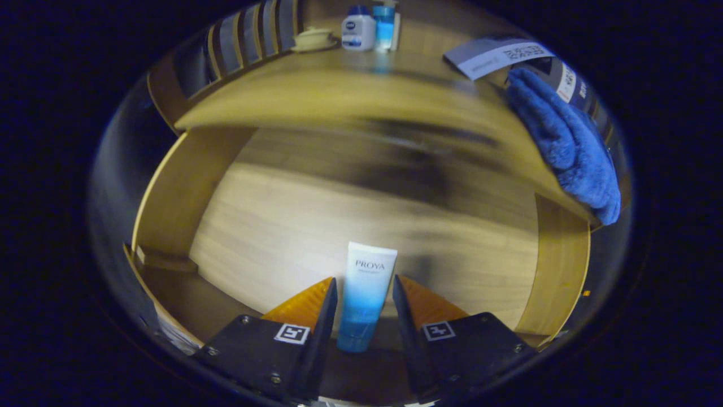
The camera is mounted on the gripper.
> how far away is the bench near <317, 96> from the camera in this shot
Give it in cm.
about 11.0 cm
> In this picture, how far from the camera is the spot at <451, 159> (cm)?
about 22.0 cm
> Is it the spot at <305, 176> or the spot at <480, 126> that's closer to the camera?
the spot at <480, 126>
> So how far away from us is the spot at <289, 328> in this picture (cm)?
about 6.3 cm
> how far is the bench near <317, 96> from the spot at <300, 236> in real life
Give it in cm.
about 15.9 cm
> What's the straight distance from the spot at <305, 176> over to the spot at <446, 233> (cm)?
about 18.4 cm
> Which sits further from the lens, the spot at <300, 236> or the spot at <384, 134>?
the spot at <300, 236>
